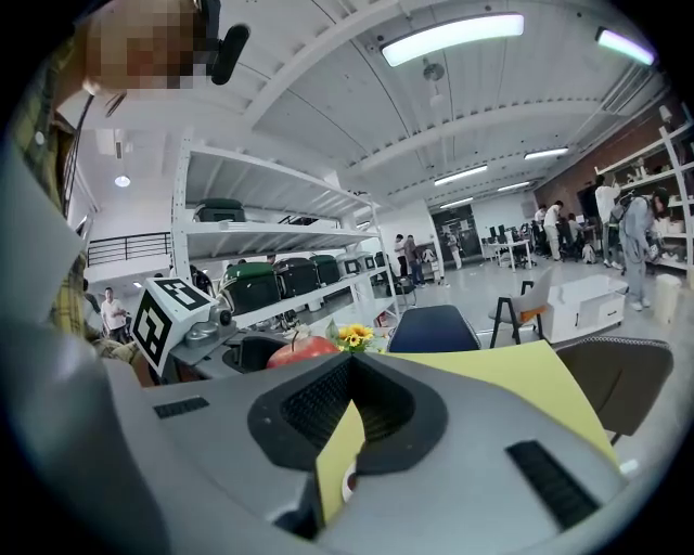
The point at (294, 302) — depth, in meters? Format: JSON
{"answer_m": 0.869}
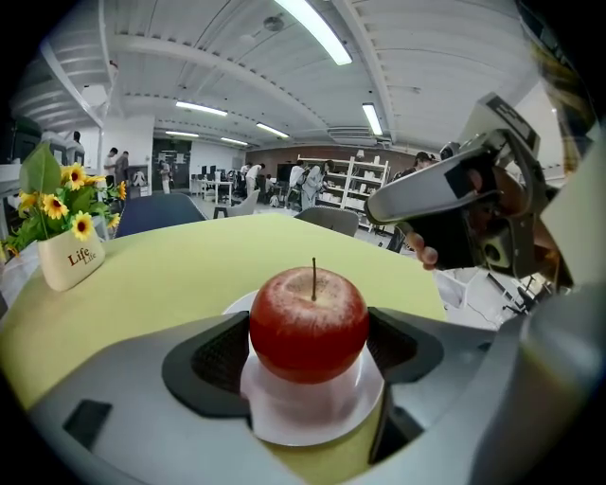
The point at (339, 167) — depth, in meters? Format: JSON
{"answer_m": 4.158}
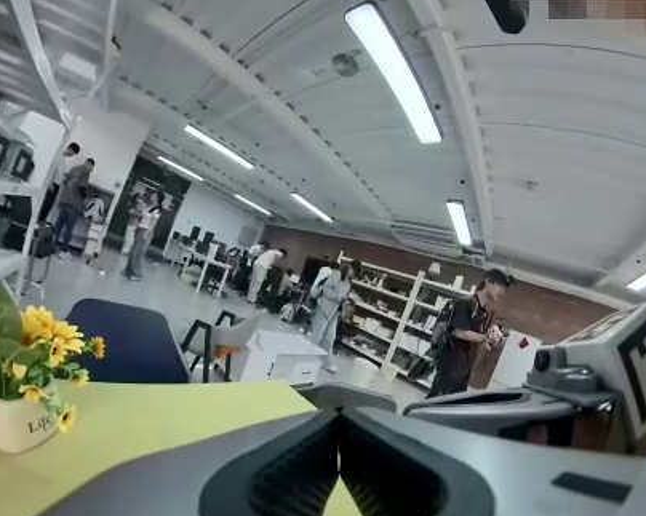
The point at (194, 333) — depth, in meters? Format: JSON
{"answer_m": 1.322}
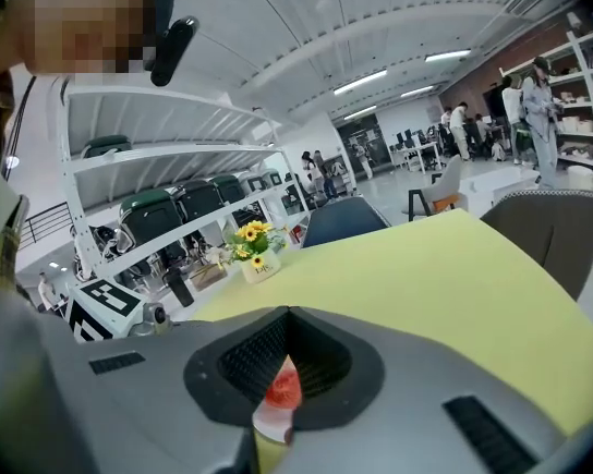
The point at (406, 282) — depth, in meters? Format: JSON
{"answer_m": 0.278}
